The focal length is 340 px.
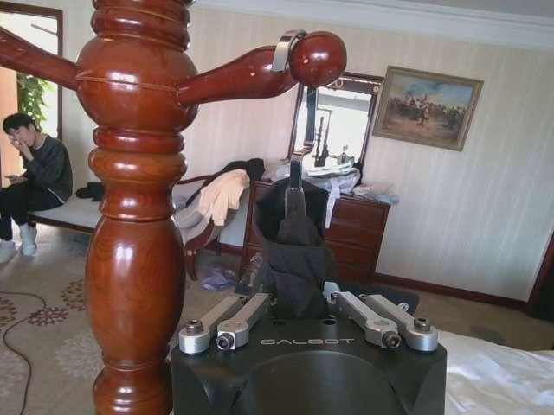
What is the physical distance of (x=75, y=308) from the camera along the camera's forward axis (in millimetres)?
2236

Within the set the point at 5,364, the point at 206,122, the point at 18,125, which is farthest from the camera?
the point at 206,122

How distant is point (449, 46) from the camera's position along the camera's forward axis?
292.6 centimetres

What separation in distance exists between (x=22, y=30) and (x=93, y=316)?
4415 mm

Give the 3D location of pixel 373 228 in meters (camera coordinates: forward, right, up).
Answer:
(2.857, 0.793, -0.144)

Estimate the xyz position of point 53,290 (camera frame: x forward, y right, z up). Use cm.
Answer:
(238.3, -159.1, -56.1)

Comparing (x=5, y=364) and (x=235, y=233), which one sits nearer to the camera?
(x=5, y=364)

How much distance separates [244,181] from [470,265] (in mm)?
2356

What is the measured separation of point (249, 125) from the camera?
3.295 metres

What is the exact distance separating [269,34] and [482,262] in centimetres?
296.1

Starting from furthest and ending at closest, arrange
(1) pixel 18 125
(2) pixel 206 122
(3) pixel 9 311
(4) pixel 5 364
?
(2) pixel 206 122 > (1) pixel 18 125 > (3) pixel 9 311 > (4) pixel 5 364

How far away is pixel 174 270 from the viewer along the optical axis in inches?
11.25

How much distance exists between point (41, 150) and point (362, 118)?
2.776 meters

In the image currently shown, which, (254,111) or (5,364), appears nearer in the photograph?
(5,364)

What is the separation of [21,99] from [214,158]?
89.35 inches

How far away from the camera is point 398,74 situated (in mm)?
3014

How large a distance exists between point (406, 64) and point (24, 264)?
3601mm

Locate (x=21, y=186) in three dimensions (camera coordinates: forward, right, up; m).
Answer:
(2.686, -2.049, 0.201)

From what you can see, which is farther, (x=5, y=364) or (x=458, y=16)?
(x=458, y=16)

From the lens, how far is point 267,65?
0.653ft

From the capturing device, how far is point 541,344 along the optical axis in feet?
8.913

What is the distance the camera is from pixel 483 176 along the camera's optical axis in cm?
312.0

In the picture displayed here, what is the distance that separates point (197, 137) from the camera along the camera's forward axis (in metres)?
3.388
